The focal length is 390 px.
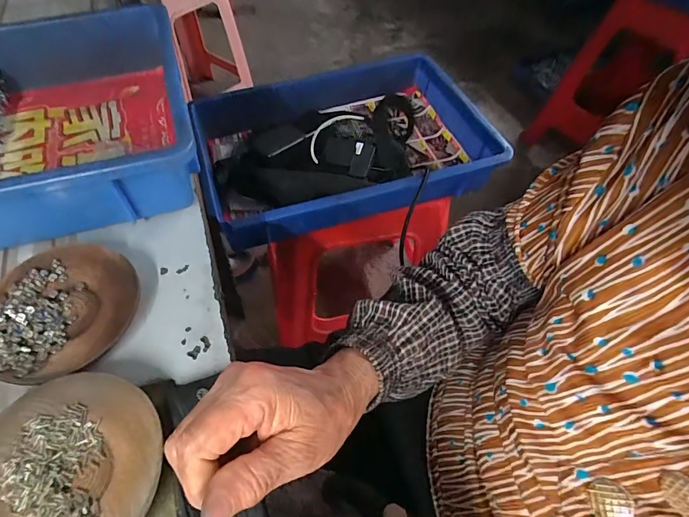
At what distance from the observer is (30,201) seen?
28.6 cm

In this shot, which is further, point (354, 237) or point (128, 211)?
point (354, 237)

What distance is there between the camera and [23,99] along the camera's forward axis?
17.71 inches

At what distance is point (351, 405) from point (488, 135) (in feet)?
1.713

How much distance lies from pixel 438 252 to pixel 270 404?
22.7 centimetres

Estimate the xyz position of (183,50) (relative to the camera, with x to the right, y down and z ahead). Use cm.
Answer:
(-68.8, -88.7, 161.7)

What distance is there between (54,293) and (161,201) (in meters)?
0.115

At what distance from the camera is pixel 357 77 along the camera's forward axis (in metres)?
0.684

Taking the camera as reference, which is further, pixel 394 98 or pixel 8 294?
pixel 394 98

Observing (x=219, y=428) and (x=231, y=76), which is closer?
(x=219, y=428)

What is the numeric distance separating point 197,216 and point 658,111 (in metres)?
0.331

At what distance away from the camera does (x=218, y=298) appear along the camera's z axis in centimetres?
31.2

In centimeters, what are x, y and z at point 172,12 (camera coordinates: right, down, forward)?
(-61.7, -87.8, 135.3)

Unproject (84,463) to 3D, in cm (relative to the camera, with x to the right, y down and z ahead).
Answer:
(-16.0, 12.7, 22.9)

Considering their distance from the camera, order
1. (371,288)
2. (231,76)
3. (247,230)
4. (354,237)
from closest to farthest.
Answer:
(247,230) → (354,237) → (371,288) → (231,76)

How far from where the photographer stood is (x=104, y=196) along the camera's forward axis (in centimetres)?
30.7

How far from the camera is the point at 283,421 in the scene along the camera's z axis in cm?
19.8

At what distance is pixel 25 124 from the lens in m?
0.422

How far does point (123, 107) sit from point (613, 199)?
0.489m

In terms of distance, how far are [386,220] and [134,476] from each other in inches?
18.59

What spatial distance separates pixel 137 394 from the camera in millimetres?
248

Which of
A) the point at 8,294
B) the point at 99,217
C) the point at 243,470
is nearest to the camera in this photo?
the point at 243,470

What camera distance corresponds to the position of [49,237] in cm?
33.1
